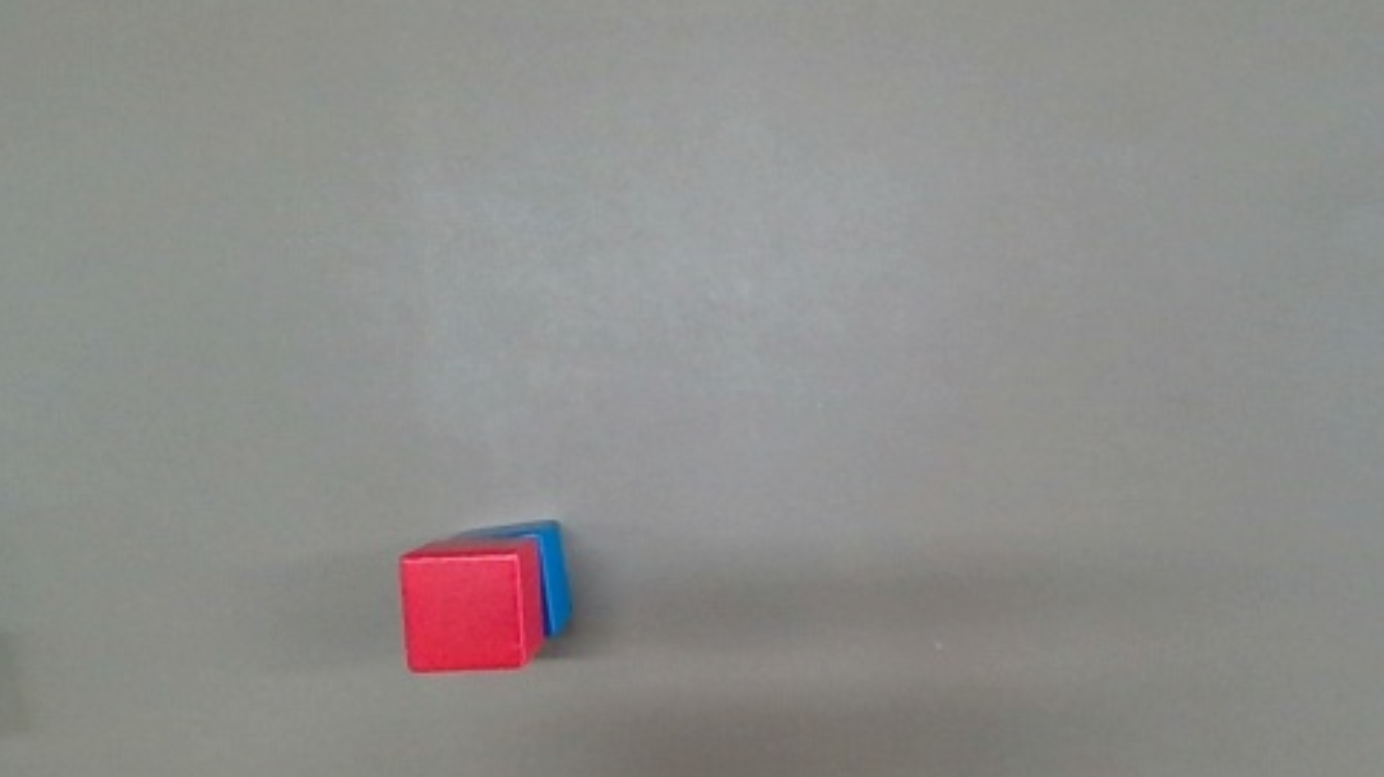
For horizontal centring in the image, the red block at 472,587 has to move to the right.
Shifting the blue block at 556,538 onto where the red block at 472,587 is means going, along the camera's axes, 20 millimetres to the left, 16 millimetres down and 87 millimetres back.
